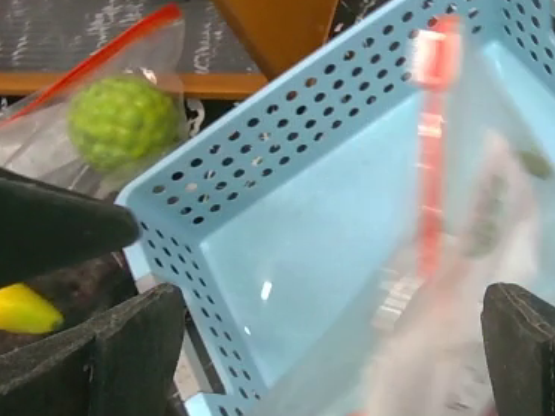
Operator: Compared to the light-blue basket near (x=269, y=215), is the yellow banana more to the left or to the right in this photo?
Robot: left
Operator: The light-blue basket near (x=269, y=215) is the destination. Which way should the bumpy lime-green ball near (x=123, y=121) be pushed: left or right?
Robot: right
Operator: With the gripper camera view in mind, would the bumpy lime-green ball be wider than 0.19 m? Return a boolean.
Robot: false
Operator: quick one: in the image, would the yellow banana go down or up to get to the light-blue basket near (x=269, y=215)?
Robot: up
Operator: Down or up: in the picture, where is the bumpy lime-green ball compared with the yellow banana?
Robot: up
